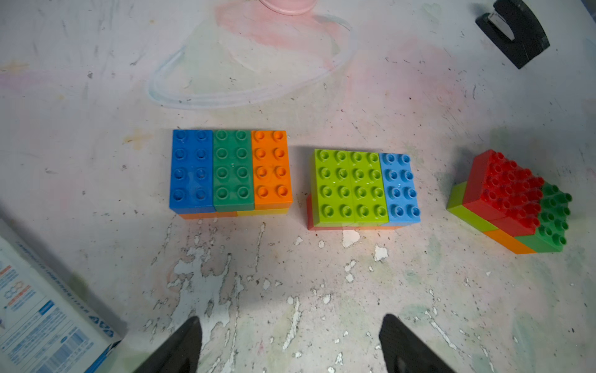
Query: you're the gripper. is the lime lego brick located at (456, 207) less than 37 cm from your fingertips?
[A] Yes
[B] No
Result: [A] Yes
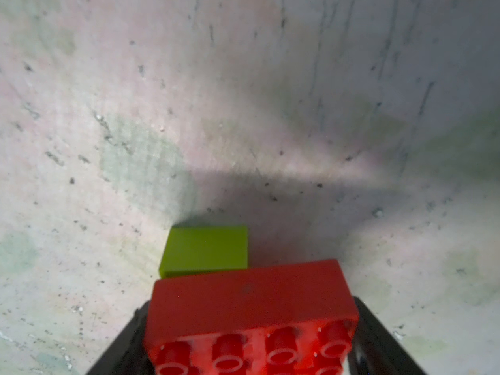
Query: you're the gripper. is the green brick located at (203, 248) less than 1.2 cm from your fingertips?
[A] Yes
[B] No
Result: [B] No
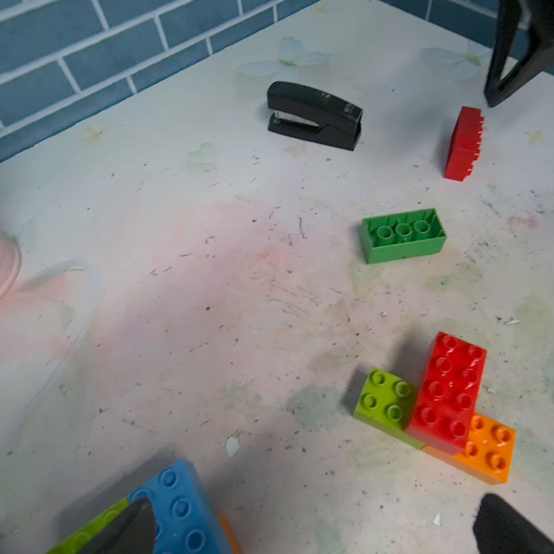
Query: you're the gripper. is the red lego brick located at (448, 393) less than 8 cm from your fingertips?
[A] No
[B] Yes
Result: [A] No
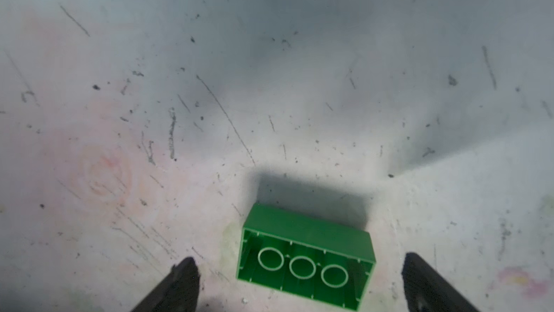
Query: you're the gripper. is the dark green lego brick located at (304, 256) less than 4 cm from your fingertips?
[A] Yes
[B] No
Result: [A] Yes
